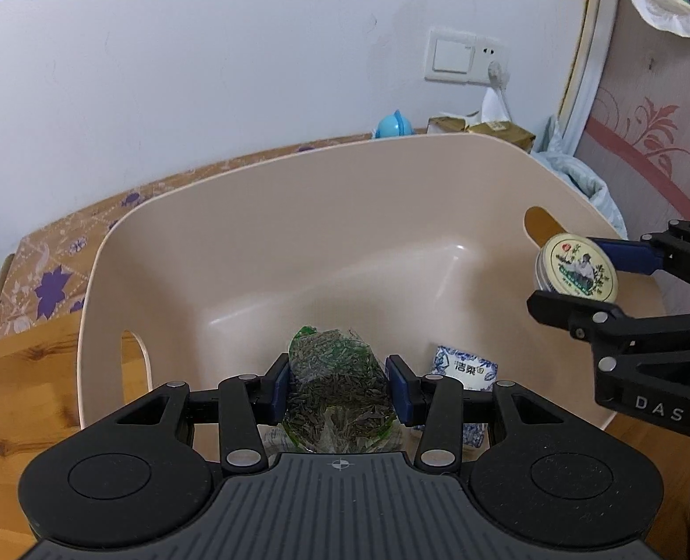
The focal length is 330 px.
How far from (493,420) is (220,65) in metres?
0.426

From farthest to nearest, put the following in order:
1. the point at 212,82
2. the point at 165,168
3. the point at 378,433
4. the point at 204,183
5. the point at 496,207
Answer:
the point at 165,168 > the point at 212,82 > the point at 496,207 > the point at 204,183 > the point at 378,433

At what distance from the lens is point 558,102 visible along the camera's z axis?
53.4 centimetres

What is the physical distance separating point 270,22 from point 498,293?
388 mm

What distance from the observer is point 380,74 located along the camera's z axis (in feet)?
1.309

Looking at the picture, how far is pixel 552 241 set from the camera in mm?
153

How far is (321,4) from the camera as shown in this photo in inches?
11.63

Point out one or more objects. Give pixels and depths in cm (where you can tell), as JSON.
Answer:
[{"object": "small blue-and-white packet", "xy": [464, 370], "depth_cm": 19.6}, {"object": "beige plastic bin", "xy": [298, 207], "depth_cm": 21.6}, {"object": "patterned cloth", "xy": [55, 268]}]

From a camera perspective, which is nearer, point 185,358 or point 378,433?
point 378,433

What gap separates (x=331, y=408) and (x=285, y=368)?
0.079 ft

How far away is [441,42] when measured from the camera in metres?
0.377

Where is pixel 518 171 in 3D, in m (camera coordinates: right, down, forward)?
(0.136, -0.085, 0.222)

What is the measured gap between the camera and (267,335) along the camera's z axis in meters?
0.242

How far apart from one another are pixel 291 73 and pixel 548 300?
0.390m

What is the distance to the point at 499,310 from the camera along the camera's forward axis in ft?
0.837

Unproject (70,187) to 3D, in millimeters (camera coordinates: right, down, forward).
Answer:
(-382, -131, 326)

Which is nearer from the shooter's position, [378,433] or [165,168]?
[378,433]

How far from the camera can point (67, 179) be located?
0.316 metres
